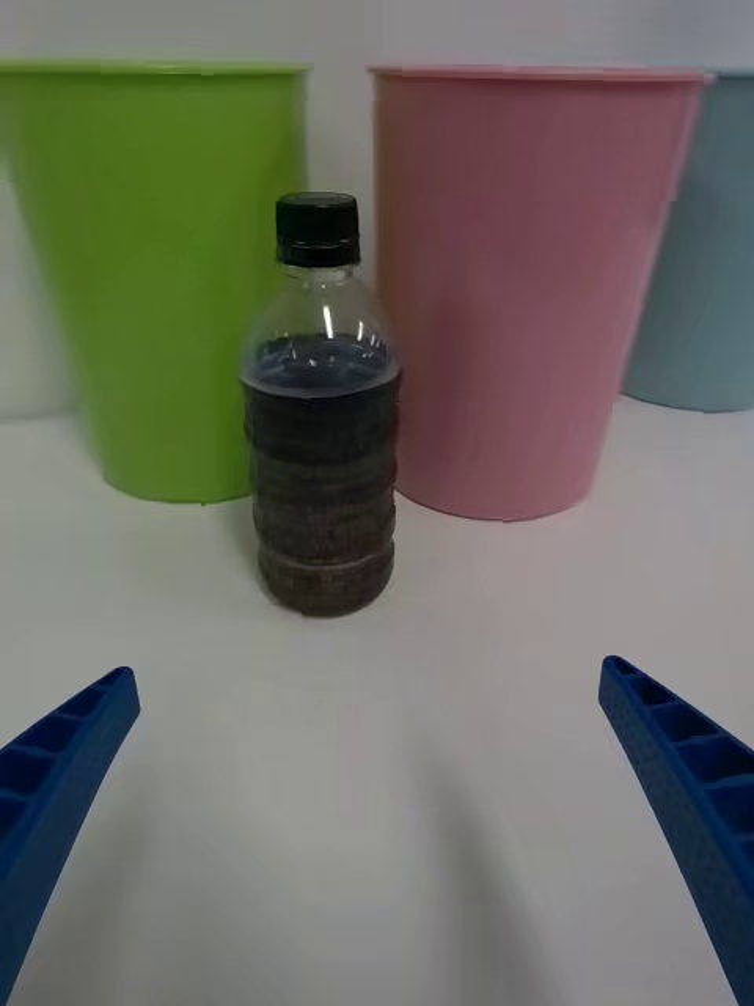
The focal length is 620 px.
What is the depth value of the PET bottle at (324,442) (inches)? 10 inches
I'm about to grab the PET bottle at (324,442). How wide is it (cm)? 6 centimeters
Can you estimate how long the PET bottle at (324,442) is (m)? 0.18 meters
